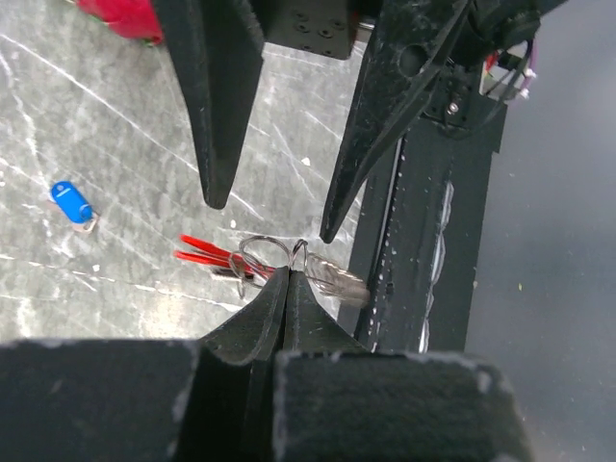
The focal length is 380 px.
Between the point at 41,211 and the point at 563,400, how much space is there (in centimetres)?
62.4

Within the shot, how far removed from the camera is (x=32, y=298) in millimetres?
363

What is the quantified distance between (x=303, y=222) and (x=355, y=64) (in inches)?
7.84

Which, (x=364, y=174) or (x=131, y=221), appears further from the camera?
(x=131, y=221)

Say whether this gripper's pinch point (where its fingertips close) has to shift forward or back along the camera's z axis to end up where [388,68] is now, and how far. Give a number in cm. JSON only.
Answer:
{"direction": "back", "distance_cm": 4.4}

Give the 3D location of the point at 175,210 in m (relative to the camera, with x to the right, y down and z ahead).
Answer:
(-0.137, -0.024, 0.394)

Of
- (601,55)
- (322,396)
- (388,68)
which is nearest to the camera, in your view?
(322,396)

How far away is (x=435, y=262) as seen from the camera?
438 mm

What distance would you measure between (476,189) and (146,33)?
1.304 ft

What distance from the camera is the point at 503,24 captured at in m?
0.35

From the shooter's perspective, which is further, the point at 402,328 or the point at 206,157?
the point at 402,328

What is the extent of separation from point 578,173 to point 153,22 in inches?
20.83

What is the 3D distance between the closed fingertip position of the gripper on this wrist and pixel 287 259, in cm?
26.2

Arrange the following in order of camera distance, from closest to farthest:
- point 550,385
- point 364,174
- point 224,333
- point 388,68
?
point 224,333, point 388,68, point 364,174, point 550,385

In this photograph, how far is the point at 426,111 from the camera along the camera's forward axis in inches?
17.47

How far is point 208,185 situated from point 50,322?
31.8 cm

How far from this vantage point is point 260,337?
82 millimetres

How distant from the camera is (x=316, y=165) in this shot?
1.396ft

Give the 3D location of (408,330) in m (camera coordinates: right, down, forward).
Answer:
(0.115, 0.110, 0.426)

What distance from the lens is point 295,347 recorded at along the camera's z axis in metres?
0.07

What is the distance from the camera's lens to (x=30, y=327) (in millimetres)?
360

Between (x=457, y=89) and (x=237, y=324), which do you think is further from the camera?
(x=457, y=89)

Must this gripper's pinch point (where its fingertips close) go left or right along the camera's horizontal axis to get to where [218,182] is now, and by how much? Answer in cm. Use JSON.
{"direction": "left", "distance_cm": 3.0}

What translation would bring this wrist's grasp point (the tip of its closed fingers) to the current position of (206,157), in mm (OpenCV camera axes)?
(-32, -47, -7)

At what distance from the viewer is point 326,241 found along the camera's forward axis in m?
0.15

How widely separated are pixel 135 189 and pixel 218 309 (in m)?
0.15

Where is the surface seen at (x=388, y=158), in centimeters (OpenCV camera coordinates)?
(9.6, -8.9, 44.5)
